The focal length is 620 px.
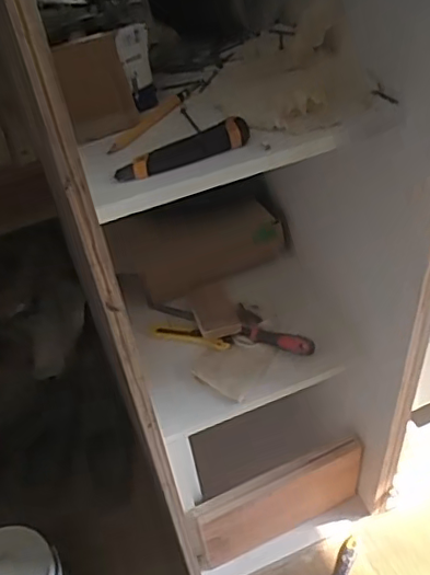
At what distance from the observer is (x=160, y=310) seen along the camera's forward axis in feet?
3.637

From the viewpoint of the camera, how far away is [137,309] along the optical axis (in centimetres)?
109.9

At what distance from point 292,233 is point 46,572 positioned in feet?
2.370

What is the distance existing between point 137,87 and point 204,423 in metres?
0.503

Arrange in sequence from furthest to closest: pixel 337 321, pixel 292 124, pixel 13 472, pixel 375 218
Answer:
pixel 13 472 → pixel 337 321 → pixel 375 218 → pixel 292 124

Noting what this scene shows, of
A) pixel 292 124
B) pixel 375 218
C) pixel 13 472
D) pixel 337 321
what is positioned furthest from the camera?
pixel 13 472

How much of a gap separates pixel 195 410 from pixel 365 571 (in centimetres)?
54.0

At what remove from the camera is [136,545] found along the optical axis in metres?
1.324

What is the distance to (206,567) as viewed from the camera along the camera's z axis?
1217mm

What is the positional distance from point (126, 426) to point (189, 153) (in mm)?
1007

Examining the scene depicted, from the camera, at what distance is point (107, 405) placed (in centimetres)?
149.6

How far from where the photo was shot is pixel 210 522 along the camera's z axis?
1088 millimetres

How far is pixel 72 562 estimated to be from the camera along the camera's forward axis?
1.274 meters

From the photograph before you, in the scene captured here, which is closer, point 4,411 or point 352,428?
point 352,428

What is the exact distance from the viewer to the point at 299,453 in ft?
3.645

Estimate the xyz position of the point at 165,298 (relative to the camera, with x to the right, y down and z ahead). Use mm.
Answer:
(-88, 20, 1107)

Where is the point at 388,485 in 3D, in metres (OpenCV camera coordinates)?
(0.332, 0.378, 1.164)

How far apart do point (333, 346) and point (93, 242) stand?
53.2cm

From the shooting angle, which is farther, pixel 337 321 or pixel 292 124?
pixel 337 321

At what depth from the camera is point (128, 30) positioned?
2.165 feet

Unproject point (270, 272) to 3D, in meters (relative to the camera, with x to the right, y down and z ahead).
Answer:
(0.104, -0.028, 1.144)

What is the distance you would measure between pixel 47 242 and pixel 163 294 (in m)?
0.315

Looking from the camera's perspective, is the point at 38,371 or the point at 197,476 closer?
the point at 197,476
